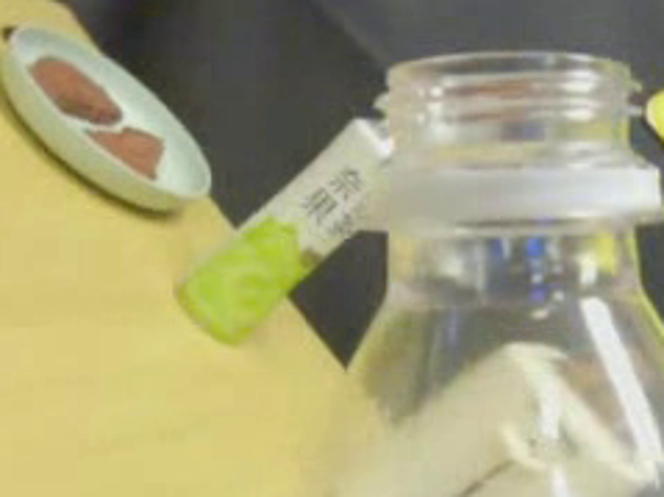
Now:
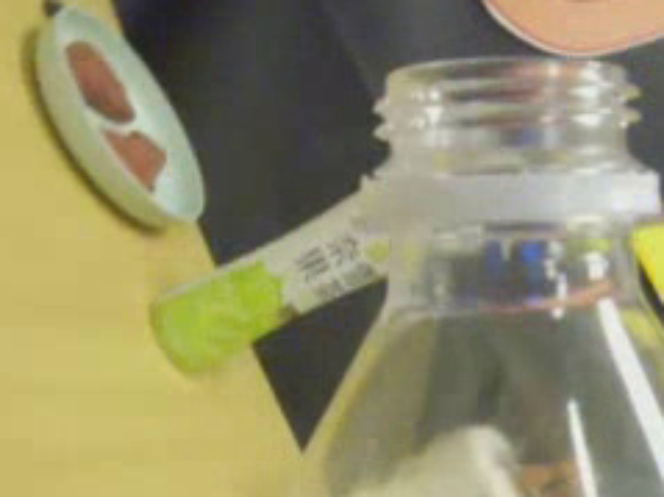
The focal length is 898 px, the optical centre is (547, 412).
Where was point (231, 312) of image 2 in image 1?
[255, 271]
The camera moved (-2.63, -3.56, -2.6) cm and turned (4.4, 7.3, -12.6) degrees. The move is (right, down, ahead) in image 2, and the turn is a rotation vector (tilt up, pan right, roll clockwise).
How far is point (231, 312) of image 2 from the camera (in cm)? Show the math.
Same point in image 1: (255, 271)
Lens distortion: too large to triangulate
Depth ~ 54.7 cm
